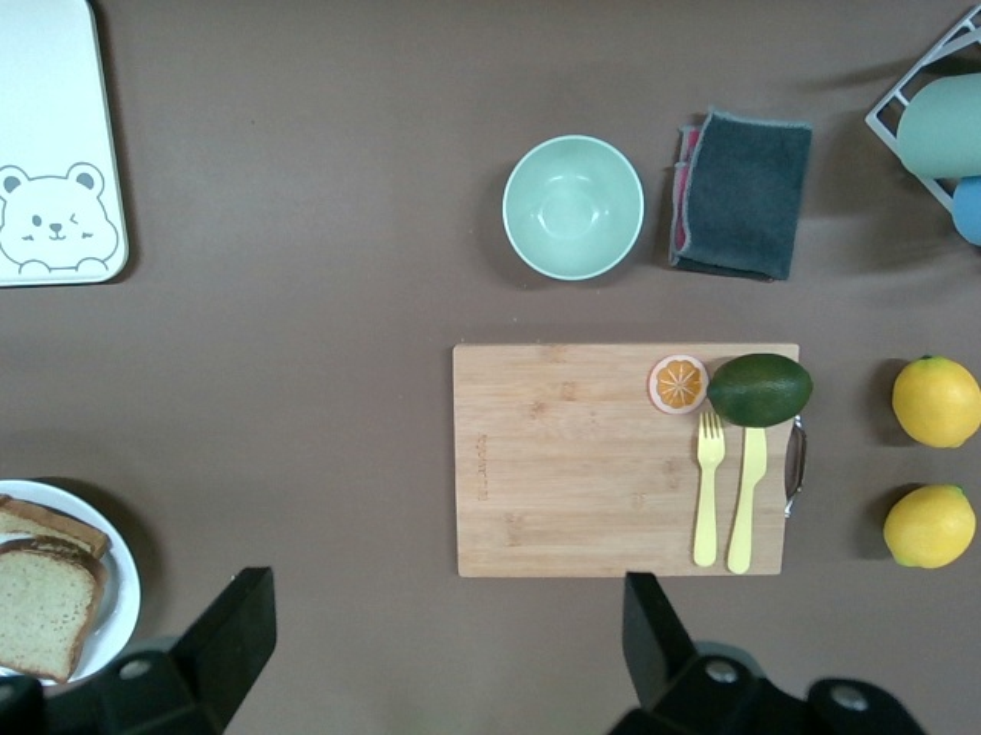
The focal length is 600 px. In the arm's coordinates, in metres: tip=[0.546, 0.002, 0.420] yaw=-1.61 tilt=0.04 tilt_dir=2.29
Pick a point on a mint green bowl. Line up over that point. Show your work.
Mint green bowl: pixel (574, 195)
Going straight down, the gripper lands at: (490, 372)
Offset right in the picture ≈ 0.079 m
Offset up in the picture ≈ 0.162 m
Picture right, in the arm's axes = (cos(yaw), sin(yaw)) = (cos(-1.61), sin(-1.61)) = (-0.039, -0.999)
Picture up, in the arm's axes = (-sin(yaw), cos(yaw)) = (0.999, -0.039)
Move = offset right * picture right + offset up * picture up = 0.079 * (-0.039, -0.999) + 0.162 * (0.999, -0.039) = (0.159, -0.085) m
Target = tip + move = (0.546, 0.002) + (0.159, -0.085) = (0.705, -0.083) m
Length of the move = sqrt(0.159^2 + (-0.085)^2) = 0.180 m
Lined up to begin with (within 0.02 m)? 0.180 >= 0.02, so no
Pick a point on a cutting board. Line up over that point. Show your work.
Cutting board: pixel (577, 478)
Going straight down, the gripper lands at: (490, 372)
Offset right in the picture ≈ 0.083 m
Offset up in the picture ≈ -0.107 m
Picture right, in the arm's axes = (cos(yaw), sin(yaw)) = (cos(-1.61), sin(-1.61)) = (-0.039, -0.999)
Picture up, in the arm's axes = (-sin(yaw), cos(yaw)) = (0.999, -0.039)
Move = offset right * picture right + offset up * picture up = 0.083 * (-0.039, -0.999) + (-0.107) * (0.999, -0.039) = (-0.110, -0.079) m
Target = tip + move = (0.546, 0.002) + (-0.110, -0.079) = (0.436, -0.077) m
Length of the move = sqrt((-0.110)^2 + (-0.079)^2) = 0.135 m
Lined up to begin with (within 0.02 m)? 0.135 >= 0.02, so no
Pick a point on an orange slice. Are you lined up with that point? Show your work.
Orange slice: pixel (679, 378)
Going straight down, the gripper lands at: (490, 372)
Offset right in the picture ≈ 0.179 m
Offset up in the picture ≈ -0.008 m
Picture right, in the arm's axes = (cos(yaw), sin(yaw)) = (cos(-1.61), sin(-1.61)) = (-0.039, -0.999)
Picture up, in the arm's axes = (-sin(yaw), cos(yaw)) = (0.999, -0.039)
Move = offset right * picture right + offset up * picture up = 0.179 * (-0.039, -0.999) + (-0.008) * (0.999, -0.039) = (-0.015, -0.179) m
Target = tip + move = (0.546, 0.002) + (-0.015, -0.179) = (0.531, -0.177) m
Length of the move = sqrt((-0.015)^2 + (-0.179)^2) = 0.180 m
Lined up (within 0.02 m)? 0.180 >= 0.02, so no
